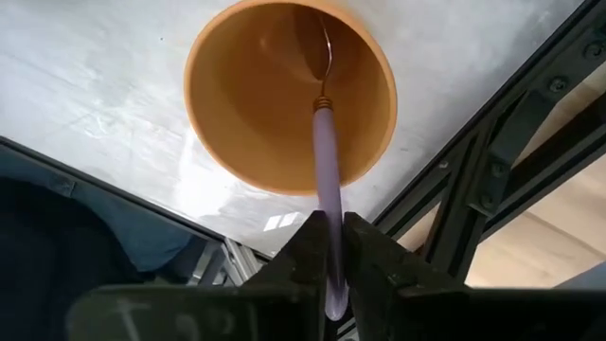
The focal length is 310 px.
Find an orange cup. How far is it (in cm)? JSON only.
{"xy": [241, 104], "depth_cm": 14.6}
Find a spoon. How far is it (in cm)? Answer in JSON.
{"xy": [325, 180], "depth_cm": 10.3}
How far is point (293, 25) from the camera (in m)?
0.169
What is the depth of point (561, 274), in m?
0.272
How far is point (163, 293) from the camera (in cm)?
3.5
